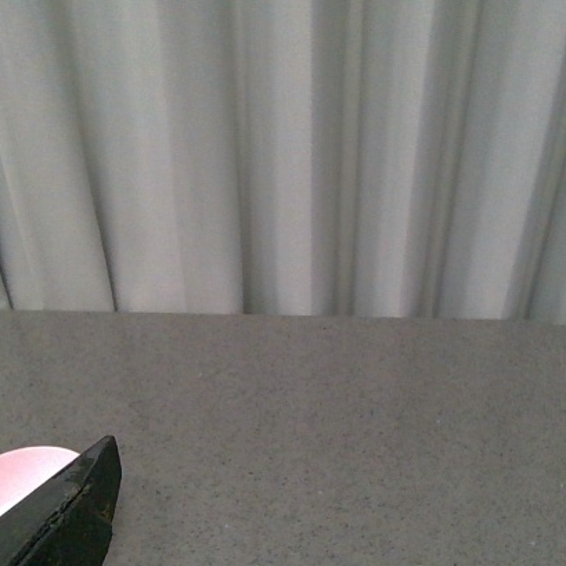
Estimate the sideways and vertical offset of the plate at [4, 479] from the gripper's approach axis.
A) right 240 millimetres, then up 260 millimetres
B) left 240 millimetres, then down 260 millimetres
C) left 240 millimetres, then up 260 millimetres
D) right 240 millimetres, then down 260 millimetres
B
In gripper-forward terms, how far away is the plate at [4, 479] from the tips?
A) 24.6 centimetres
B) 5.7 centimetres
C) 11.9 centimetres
A
